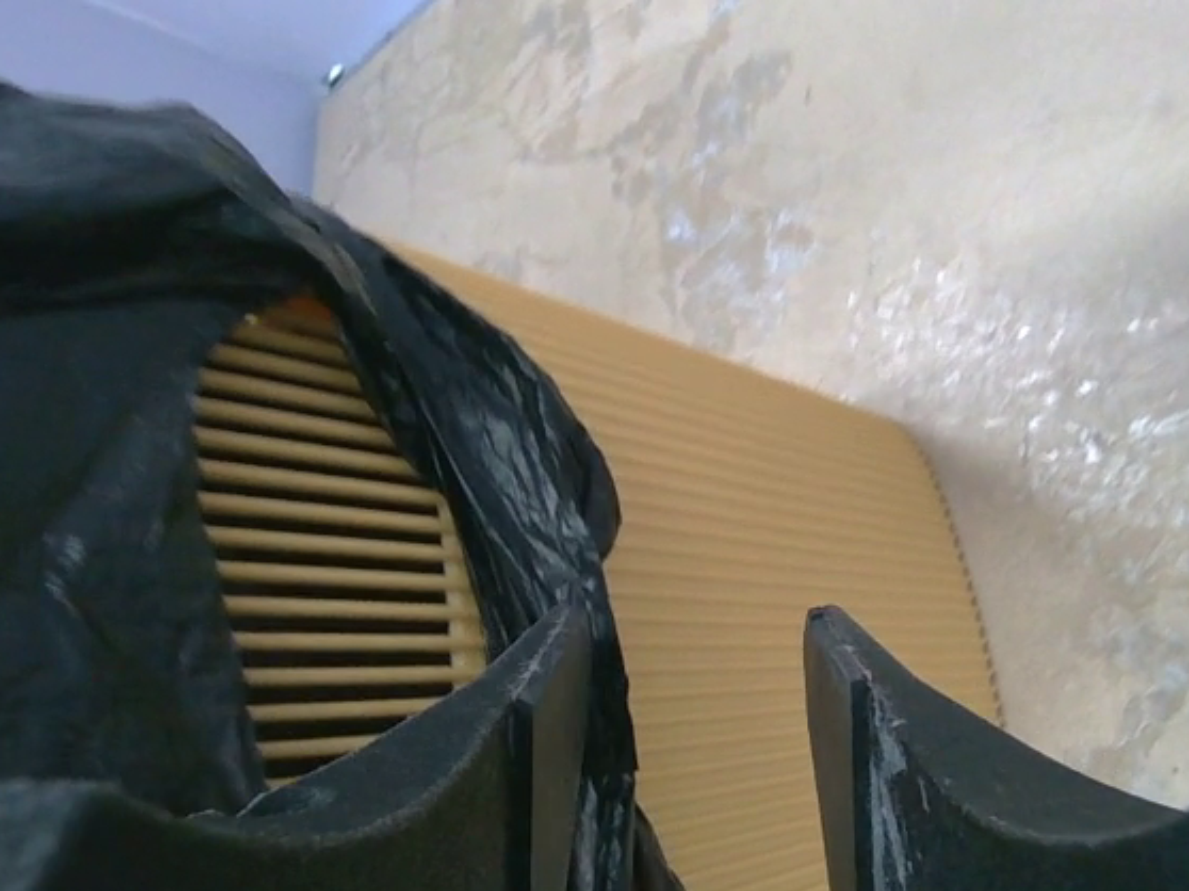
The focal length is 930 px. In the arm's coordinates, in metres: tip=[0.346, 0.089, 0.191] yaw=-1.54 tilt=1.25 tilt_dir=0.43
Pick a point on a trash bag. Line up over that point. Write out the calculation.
Trash bag: pixel (39, 244)
Where the gripper would land: (1166, 717)
Gap right in the picture: about -0.039 m
Gap up in the picture: about 0.061 m
Picture right, in the arm's axes = (cos(yaw), sin(yaw)) = (cos(-1.54), sin(-1.54)) = (0.031, -1.000)
Picture up, in the arm's axes = (-sin(yaw), cos(yaw)) = (1.000, 0.031)
Move = gap right * picture right + gap up * picture up = -0.039 * (0.031, -1.000) + 0.061 * (1.000, 0.031) = (0.060, 0.041) m
New position = tip + move = (0.346, 0.089) + (0.060, 0.041) = (0.406, 0.130) m
Length of the move = sqrt(0.060^2 + 0.041^2) = 0.073 m
Lined up before moving (within 0.02 m)? 0.073 >= 0.02, so no
